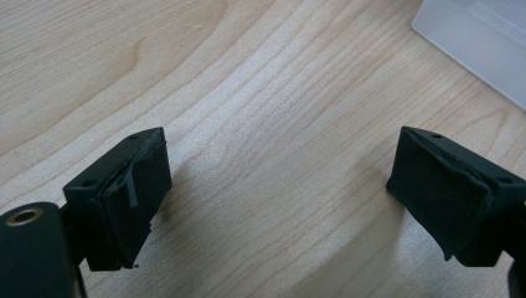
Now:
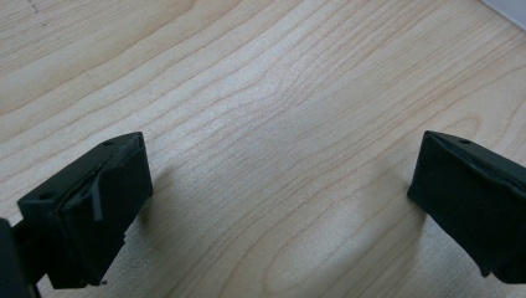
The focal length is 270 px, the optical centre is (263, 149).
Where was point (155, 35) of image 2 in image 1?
[94, 101]
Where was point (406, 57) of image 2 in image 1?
[360, 114]
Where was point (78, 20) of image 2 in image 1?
[9, 87]
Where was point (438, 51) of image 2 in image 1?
[394, 105]
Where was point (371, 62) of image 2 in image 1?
[324, 122]
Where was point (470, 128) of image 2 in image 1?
hidden
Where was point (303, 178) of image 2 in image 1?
[248, 264]
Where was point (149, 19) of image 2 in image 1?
[88, 83]
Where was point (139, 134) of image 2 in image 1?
on the gripper
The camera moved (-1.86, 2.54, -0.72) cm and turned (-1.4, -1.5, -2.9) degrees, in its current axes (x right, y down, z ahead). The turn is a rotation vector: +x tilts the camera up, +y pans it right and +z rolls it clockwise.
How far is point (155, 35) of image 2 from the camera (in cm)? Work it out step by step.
Same point in image 1: (94, 101)
Lens distortion: small
Corrected for the turn = (94, 101) rotated by (1.4, 1.5, 2.9) degrees = (106, 87)
Parallax in y = 87 − 35 = 52 px
Pixels from centre = 87 − 149 = -62 px
Depth = (focal length × move down − pixels from centre × move ahead) ÷ parallax = (270 × 2.54 − (-62) × (-0.72)) ÷ 52 = (685.8 − 44.64) ÷ 52 = 641.16 ÷ 52 = 12.3 cm
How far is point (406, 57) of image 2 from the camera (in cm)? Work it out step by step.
Same point in image 1: (360, 114)
Lens distortion: small
Corrected for the turn = (360, 114) rotated by (1.4, 1.5, 2.9) degrees = (370, 112)
Parallax in y = 112 − 57 = 55 px
Pixels from centre = 112 − 149 = -37 px
Depth = (focal length × move down − pixels from centre × move ahead) ÷ parallax = (270 × 2.54 − (-37) × (-0.72)) ÷ 55 = (685.8 − 26.64) ÷ 55 = 659.16 ÷ 55 = 12.0 cm
